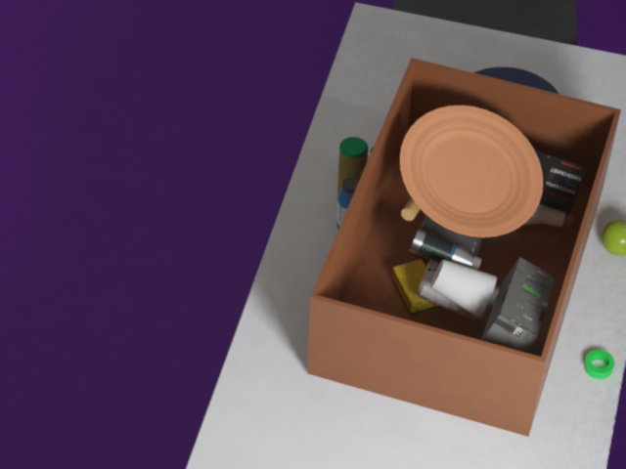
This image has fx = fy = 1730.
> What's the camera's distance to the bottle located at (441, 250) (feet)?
9.9 feet
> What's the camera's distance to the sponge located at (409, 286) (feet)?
10.2 feet
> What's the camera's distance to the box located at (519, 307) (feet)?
9.5 feet
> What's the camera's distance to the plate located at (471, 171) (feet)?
10.2 feet
